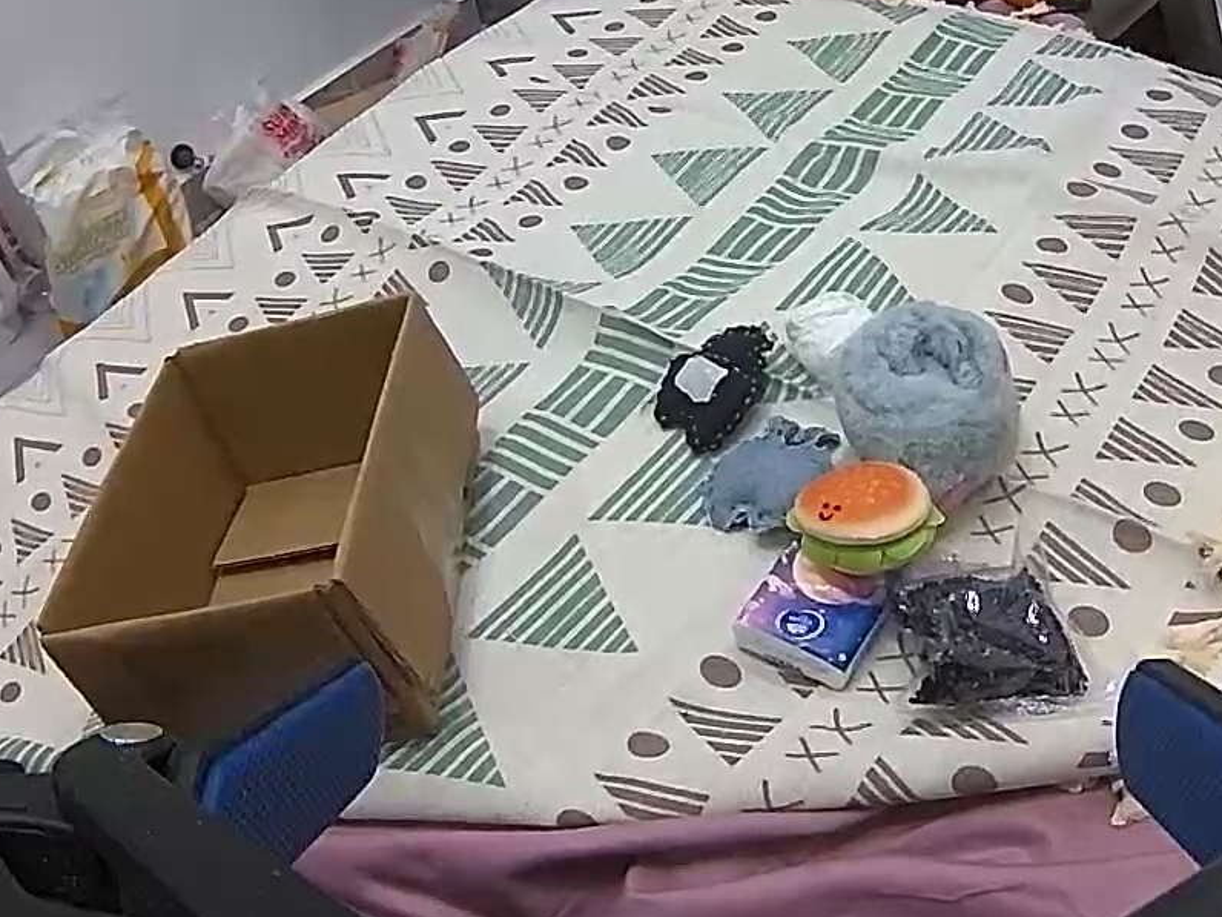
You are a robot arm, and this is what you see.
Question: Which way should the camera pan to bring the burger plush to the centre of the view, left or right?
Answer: right

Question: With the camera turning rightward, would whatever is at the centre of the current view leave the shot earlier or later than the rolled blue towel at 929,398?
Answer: earlier

